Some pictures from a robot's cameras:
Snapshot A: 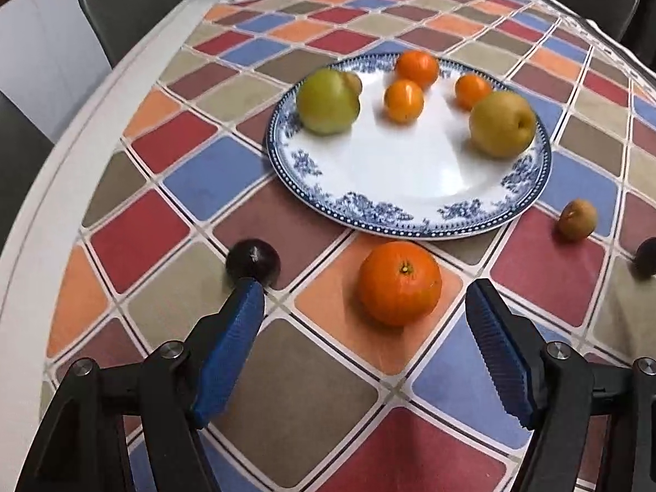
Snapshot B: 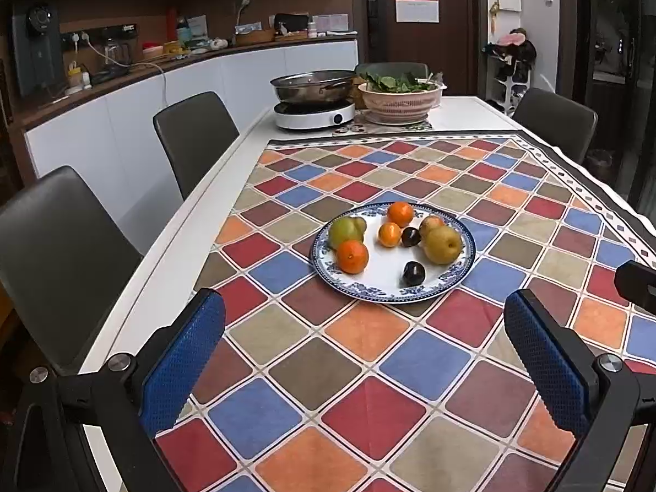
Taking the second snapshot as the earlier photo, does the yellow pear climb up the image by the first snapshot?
yes
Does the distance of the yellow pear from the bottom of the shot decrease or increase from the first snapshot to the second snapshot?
decrease
